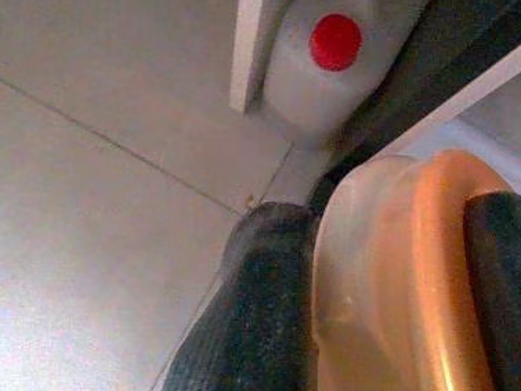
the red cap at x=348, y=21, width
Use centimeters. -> 4
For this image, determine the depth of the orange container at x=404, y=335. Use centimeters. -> 7
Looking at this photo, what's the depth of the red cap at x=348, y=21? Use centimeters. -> 45
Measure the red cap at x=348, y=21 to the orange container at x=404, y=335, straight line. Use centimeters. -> 41
